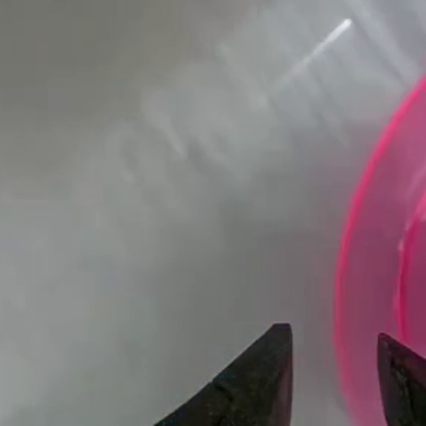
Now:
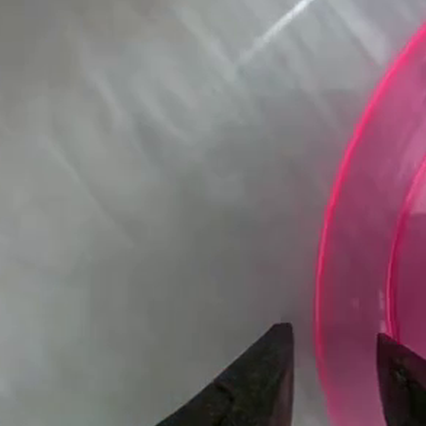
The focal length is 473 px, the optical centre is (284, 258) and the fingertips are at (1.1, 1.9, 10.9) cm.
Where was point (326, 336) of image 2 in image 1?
[344, 334]
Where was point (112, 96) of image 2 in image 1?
[167, 125]
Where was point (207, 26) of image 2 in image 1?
[244, 66]
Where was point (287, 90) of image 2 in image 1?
[312, 119]
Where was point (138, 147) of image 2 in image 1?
[189, 168]
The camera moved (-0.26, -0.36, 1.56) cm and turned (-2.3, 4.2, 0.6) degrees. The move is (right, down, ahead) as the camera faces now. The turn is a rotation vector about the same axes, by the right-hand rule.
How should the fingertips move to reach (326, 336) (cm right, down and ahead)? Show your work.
In image 1: (344, 334)
Lens distortion: small
Corrected for the turn = (344, 334) rotated by (2.3, -4.2, -0.6) degrees = (309, 314)
Disparity in y = 314 - 336 = -22 px
Pixels from centre = 314 - 258 = 56 px
Depth = (focal length × move down - pixels from centre × move ahead) / disparity = (473 × (-0.36) - 56 × 1.56) / (-22) = (-170.28 - 87.36) / (-22) = -257.64 / (-22) = 11.7 cm
Right of the camera = (x - centre x) × depth / focal length = (326 - 284) × 11.7 / 473 = 1.0 cm
Down from the camera = (y - centre y) × depth / focal length = (336 - 258) × 11.7 / 473 = 1.9 cm
Offset = (right, down, depth) - fingertips = (1.0, 1.9, 11.7) - (1.1, 1.9, 10.9) = (-0.1, 0.0, 0.8) cm
Between the fingers? maybe
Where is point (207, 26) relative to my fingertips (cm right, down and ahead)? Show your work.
In image 1: (244, 66)
Lens distortion: small
Corrected for the turn = (244, 66) rotated by (2.3, -4.2, -0.6) degrees = (206, 42)
Disparity in y = 42 - 26 = 16 px
Pixels from centre = 42 - 258 = -216 px
Depth = (focal length × move down - pixels from centre × move ahead) / disparity = (473 × (-0.36) - (-216) × 1.56) / 16 = (-170.28 - (-336.96)) / 16 = 166.68 / 16 = 10.4 cm
Right of the camera = (x - centre x) × depth / focal length = (207 - 284) × 10.4 / 473 = -1.7 cm
Down from the camera = (y - centre y) × depth / focal length = (26 - 258) × 10.4 / 473 = -5.1 cm
Offset = (right, down, depth) - fingertips = (-1.7, -5.1, 10.4) - (1.1, 1.9, 10.9) = (-2.8, -7.0, -0.5) cm
Between the fingers? no
